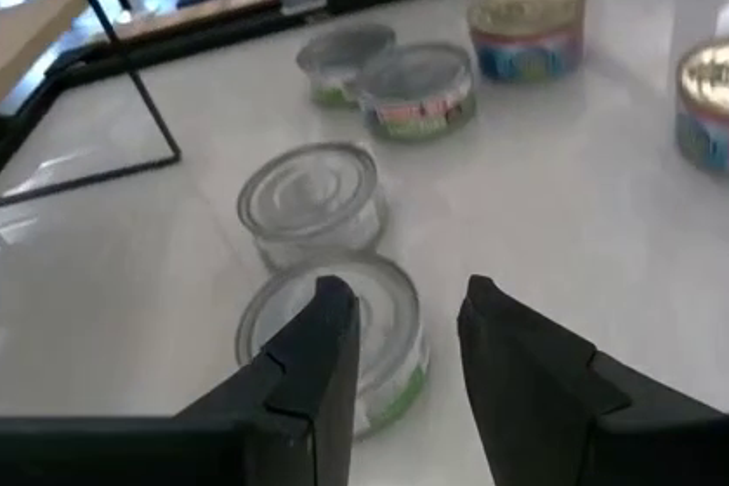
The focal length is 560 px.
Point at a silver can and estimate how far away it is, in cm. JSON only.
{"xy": [311, 210], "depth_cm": 31.7}
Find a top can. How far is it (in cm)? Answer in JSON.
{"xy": [528, 11], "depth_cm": 41.2}
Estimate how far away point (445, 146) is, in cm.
38.4
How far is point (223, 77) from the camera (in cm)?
57.0
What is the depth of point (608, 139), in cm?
34.7
